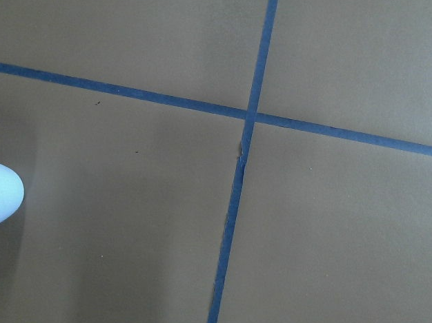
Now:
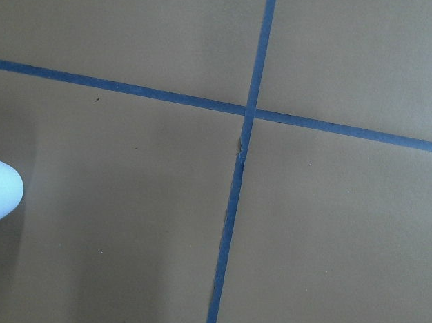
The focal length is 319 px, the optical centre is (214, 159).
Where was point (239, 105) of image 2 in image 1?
[240, 109]
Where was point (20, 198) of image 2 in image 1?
[20, 201]
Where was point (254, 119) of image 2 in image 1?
[255, 123]
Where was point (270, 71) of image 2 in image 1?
[271, 75]
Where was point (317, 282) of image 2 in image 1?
[317, 287]
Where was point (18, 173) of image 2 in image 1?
[18, 176]
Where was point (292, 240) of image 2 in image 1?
[292, 244]
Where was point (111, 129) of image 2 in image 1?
[112, 132]
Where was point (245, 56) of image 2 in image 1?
[246, 60]
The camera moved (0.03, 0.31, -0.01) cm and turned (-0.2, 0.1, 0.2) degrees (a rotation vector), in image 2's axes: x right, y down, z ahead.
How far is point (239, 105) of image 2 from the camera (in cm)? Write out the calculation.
Match in image 1: (240, 109)
Lens distortion: small
With the camera's turn undone = (240, 109) rotated by (0.2, -0.1, -0.2) degrees = (239, 108)
Disparity in y = 108 - 105 = 3 px, too small to triangulate
Depth by eye ≈ 33.8 cm
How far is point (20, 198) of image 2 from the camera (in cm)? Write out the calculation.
Match in image 1: (20, 201)
Lens distortion: small
With the camera's turn undone = (20, 201) rotated by (0.2, -0.1, -0.2) degrees = (19, 201)
Disparity in y = 201 - 198 = 3 px, too small to triangulate
Depth by eye ≈ 31.9 cm
